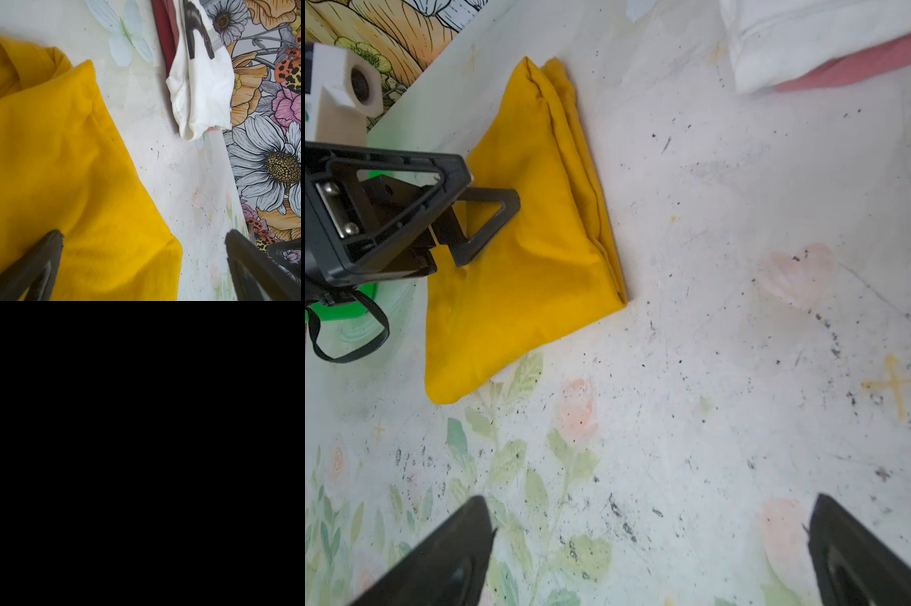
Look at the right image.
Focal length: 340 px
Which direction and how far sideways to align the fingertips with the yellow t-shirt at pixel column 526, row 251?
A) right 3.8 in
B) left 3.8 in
B)

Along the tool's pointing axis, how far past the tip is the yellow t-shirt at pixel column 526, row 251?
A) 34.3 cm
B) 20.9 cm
B)

